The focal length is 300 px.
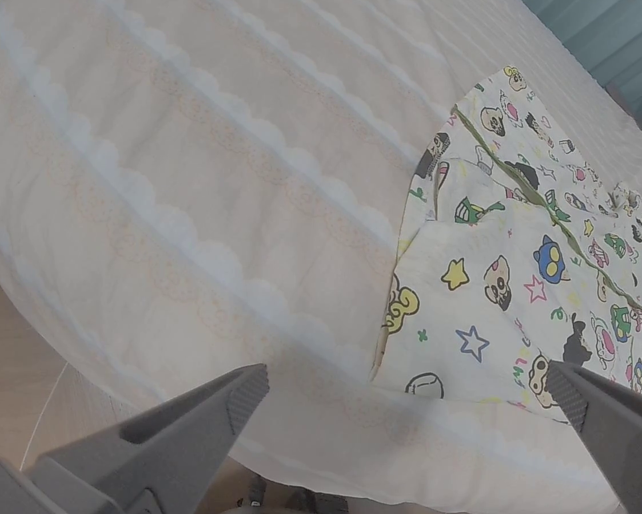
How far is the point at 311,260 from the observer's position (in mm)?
166

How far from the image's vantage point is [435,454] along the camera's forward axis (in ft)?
0.512

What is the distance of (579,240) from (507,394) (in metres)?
0.212

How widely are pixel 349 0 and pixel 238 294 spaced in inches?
12.82

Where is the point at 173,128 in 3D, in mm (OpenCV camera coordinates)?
(-88, -70, 161)

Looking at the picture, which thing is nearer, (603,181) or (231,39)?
(231,39)

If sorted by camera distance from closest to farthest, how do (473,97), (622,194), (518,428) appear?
(518,428)
(473,97)
(622,194)

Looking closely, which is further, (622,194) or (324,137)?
(622,194)

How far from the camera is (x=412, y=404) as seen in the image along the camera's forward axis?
158 millimetres

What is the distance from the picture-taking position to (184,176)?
156mm

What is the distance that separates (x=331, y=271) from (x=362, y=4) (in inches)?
12.15

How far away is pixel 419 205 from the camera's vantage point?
19.5 centimetres

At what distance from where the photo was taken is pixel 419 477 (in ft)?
0.504

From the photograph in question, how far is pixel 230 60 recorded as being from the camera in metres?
0.186

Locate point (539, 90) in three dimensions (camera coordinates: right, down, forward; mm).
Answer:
(382, -305, 385)

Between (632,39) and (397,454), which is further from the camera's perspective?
(632,39)

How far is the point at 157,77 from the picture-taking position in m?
0.164

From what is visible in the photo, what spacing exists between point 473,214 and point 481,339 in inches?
3.83

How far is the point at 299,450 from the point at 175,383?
67mm

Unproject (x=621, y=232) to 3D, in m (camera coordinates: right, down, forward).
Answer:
(0.470, -0.027, 0.313)

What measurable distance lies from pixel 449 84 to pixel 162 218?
0.952ft

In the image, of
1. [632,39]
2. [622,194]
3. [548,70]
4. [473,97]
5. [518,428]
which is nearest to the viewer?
[518,428]

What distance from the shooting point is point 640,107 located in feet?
2.888
